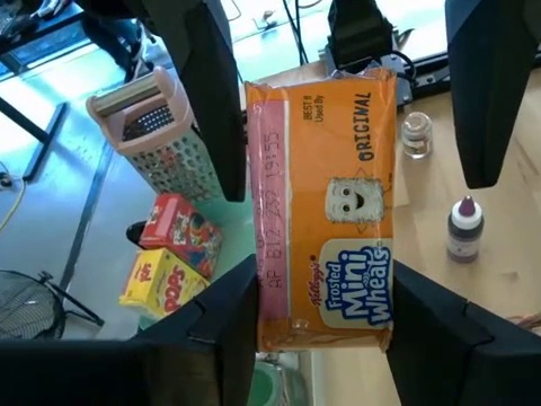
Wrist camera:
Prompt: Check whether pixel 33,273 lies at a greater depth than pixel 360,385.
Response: yes

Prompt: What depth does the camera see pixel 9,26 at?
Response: 190.8 cm

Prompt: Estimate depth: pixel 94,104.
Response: 44.8 cm

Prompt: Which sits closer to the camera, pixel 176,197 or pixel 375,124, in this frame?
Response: pixel 375,124

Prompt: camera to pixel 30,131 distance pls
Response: 275.4 cm

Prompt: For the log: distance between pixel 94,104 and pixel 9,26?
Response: 200.3 cm

